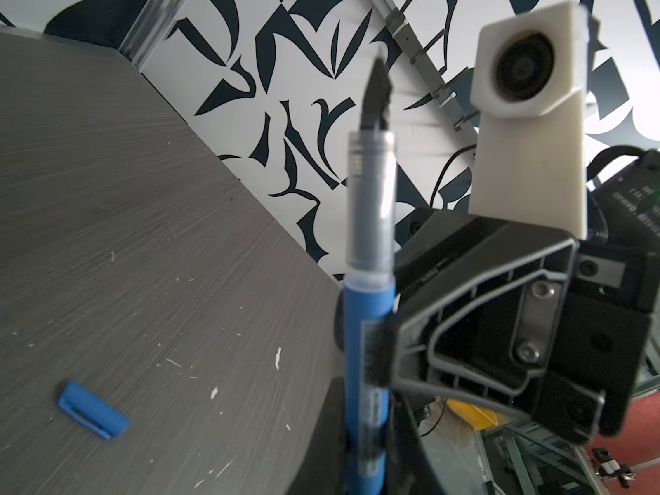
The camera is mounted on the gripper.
| the spot at (245,218) compared to the blue cap near (94,409), nearer | blue cap near (94,409) |
| farther from lens, the spot at (278,242) or the spot at (131,467) | spot at (278,242) |
| the spot at (460,92) range from camera (cm) | 54 |
